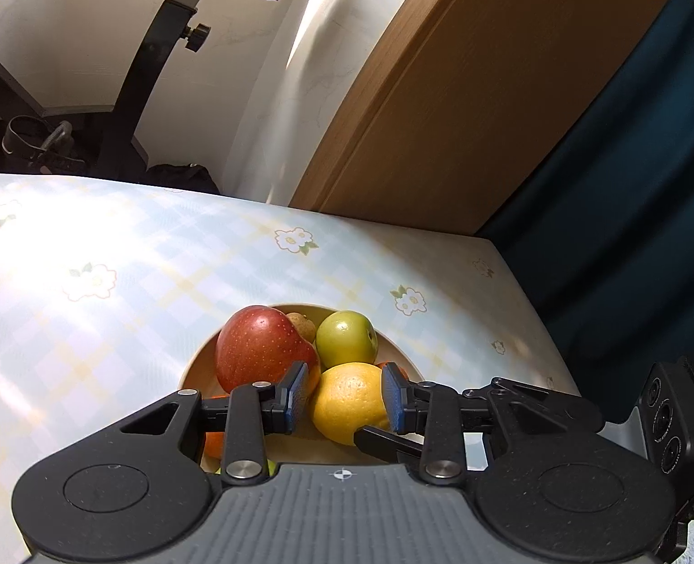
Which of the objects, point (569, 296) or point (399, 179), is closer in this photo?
point (399, 179)

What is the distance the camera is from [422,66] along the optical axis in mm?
286

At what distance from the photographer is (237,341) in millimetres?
184

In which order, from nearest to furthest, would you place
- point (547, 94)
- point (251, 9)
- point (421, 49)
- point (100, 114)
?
point (421, 49) < point (547, 94) < point (100, 114) < point (251, 9)

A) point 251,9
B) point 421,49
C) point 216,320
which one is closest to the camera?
point 216,320

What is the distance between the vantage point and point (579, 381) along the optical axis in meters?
0.488

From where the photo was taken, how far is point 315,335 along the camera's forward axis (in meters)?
0.243

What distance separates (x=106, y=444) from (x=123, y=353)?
0.167 meters

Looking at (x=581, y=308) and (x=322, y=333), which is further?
(x=581, y=308)

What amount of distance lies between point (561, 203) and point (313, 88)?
452 mm

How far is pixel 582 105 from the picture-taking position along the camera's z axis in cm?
36.7

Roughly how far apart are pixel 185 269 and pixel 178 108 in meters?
0.742

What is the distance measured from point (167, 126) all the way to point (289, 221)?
0.702 meters

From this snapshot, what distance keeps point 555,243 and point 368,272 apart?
0.379 m

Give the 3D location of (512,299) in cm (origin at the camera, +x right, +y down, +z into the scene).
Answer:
(25.9, 2.7, 48.6)

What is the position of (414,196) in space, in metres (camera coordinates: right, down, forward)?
(0.092, -0.117, 0.447)

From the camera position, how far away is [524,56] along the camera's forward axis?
28.8 cm

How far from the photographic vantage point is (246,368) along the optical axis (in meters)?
0.179

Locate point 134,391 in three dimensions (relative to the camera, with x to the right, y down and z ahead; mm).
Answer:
(-137, 70, 179)

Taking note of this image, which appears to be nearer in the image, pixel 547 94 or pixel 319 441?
pixel 319 441

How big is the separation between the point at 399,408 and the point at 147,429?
78 mm

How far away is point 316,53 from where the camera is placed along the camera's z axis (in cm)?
46.5

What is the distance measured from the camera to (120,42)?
51.9 centimetres
